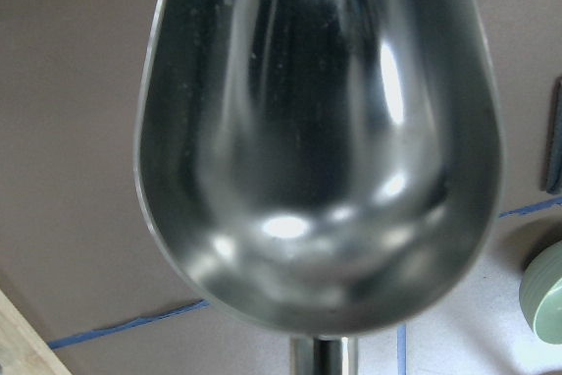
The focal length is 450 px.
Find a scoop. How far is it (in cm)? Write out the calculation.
Pixel: (320, 149)
Opposite edges: (139, 194), (496, 194)
Apparent size = 496 - 139 = 357 px
True size ~ 11.7 cm
Depth = focal length * true size / apparent size = 450 * 11.7 / 357 = 14.7 cm
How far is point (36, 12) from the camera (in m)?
0.27
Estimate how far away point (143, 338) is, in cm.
42.5
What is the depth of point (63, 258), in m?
0.36
